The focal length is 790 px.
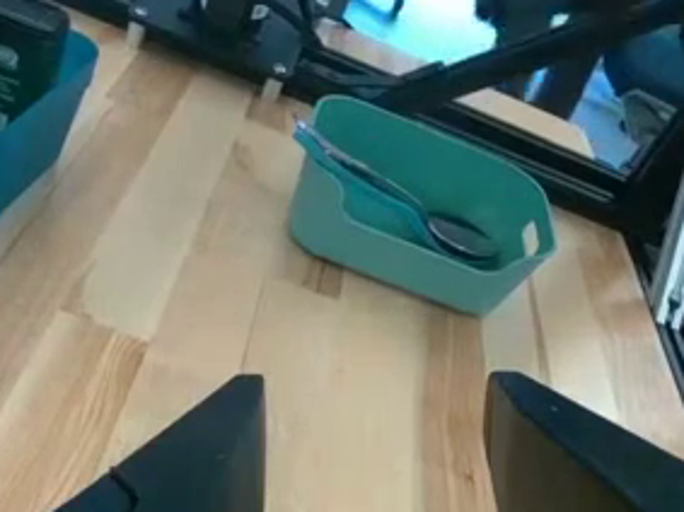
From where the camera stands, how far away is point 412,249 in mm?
442

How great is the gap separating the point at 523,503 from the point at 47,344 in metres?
0.285

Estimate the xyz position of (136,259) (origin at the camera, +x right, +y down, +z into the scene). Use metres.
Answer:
(-0.105, 0.002, 0.398)

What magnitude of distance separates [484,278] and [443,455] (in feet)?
0.374

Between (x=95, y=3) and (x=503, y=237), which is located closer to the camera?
(x=503, y=237)

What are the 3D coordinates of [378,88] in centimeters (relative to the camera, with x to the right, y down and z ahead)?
(2.7, -12.8, 60.5)

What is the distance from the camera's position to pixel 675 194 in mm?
619

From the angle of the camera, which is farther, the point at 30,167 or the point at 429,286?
the point at 429,286

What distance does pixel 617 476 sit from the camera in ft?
0.245

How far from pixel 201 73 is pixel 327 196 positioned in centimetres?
20.1

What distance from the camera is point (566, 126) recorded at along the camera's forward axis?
0.770 metres

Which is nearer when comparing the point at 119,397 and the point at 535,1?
the point at 535,1

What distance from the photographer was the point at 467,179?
51.8 centimetres

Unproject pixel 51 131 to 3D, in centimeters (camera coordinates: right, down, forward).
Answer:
(-14.7, -6.3, 39.1)

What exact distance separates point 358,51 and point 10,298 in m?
0.433

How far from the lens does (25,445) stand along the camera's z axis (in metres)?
0.295

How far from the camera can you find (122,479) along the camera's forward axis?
2.83 inches

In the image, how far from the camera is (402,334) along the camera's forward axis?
1.439ft

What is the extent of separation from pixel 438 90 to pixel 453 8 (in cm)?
302.6

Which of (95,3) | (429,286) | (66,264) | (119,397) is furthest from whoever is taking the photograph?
(95,3)

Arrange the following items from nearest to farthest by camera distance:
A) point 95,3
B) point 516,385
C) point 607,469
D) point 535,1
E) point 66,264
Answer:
point 607,469 → point 516,385 → point 535,1 → point 66,264 → point 95,3

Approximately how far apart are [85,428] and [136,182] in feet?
0.583

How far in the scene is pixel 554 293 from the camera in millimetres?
536
